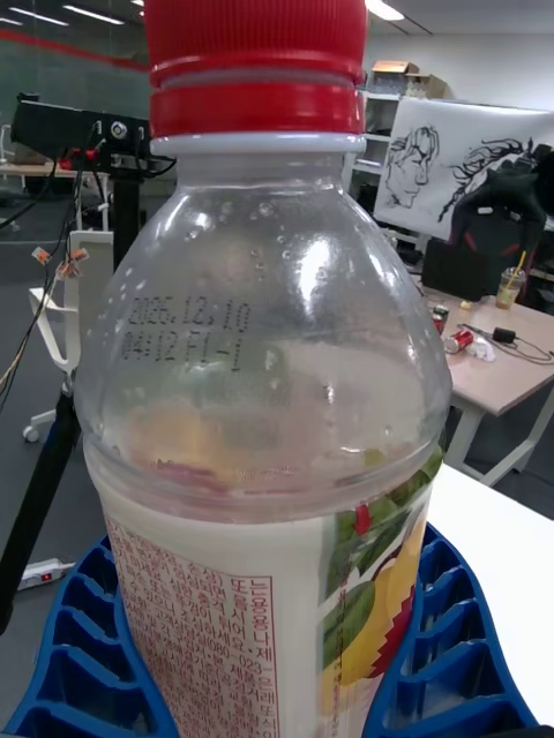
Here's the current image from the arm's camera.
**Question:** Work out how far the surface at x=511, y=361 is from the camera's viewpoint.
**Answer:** 4.7 ft.

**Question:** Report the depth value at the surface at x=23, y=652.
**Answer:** 3.9 ft.

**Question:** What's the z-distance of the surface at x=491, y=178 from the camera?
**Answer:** 8.5 ft.

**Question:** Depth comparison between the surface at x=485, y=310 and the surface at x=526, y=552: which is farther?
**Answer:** The surface at x=485, y=310.

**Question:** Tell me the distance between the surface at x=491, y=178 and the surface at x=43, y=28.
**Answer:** 18.4 ft.

